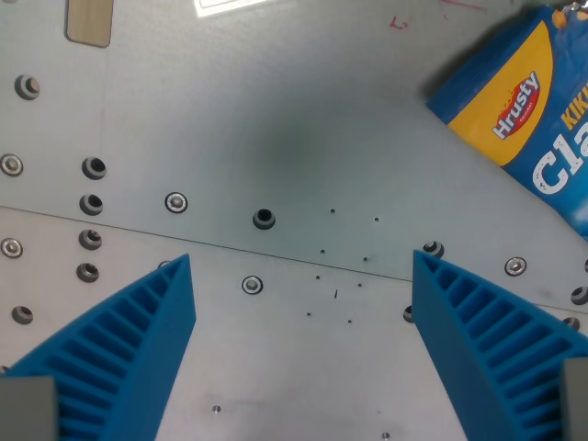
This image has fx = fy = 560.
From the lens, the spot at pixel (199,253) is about 45 centimeters away.
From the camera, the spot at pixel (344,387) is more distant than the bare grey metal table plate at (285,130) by 9 centimeters.
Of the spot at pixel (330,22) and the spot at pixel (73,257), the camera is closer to the spot at pixel (330,22).
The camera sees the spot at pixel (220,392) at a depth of 50 centimeters.
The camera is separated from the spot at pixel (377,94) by 40 centimeters.
